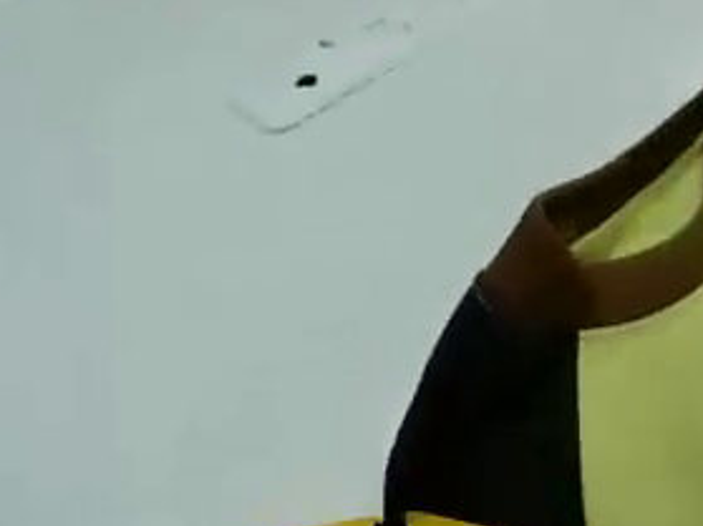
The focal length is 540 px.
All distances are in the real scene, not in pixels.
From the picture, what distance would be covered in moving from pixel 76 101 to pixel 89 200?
0.100 m

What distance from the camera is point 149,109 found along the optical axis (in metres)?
0.250

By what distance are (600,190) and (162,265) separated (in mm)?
153

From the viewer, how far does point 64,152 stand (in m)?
0.242

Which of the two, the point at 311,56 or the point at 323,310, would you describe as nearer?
the point at 323,310

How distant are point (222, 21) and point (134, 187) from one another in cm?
14.5

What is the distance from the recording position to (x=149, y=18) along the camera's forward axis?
328 millimetres

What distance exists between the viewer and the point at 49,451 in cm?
14.4

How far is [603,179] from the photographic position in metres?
0.161

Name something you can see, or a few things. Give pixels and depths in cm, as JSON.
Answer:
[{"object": "brown neckband", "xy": [666, 283], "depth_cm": 13.8}, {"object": "white table", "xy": [81, 303], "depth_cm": 17.9}, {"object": "power strip", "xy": [321, 71], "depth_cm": 24.3}]

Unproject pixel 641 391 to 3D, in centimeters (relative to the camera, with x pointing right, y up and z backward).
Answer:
(7.5, -3.3, -12.1)

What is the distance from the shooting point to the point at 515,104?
0.685ft

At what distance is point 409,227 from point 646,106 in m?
0.124

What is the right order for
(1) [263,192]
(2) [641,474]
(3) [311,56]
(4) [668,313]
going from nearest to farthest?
1. (2) [641,474]
2. (4) [668,313]
3. (1) [263,192]
4. (3) [311,56]

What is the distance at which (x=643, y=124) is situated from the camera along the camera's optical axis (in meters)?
0.193

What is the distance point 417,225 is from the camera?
17.6 cm

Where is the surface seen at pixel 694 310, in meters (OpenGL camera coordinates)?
(0.097, -0.013, -0.129)

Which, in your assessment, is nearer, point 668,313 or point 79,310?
point 668,313
